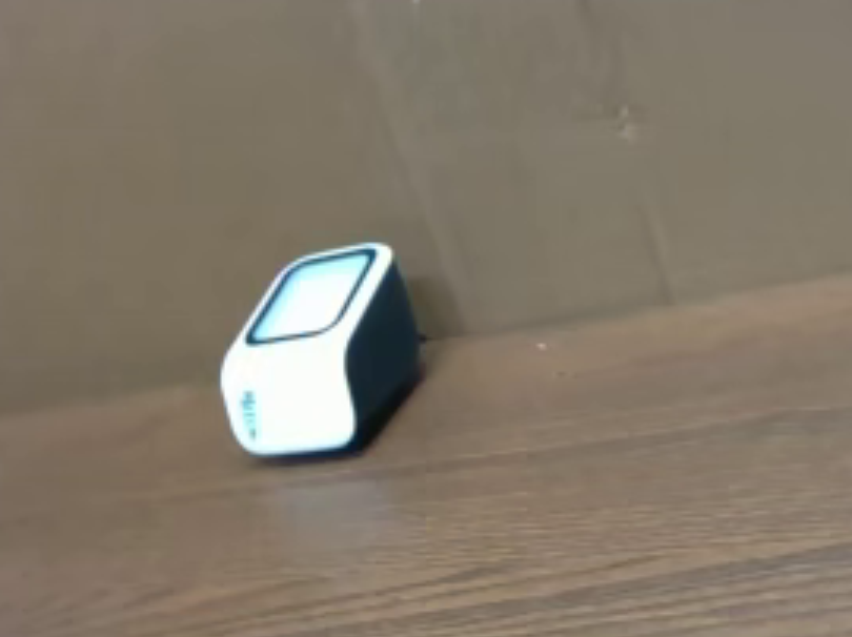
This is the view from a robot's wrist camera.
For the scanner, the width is 12.4 cm.
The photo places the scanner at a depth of 58.2 cm.
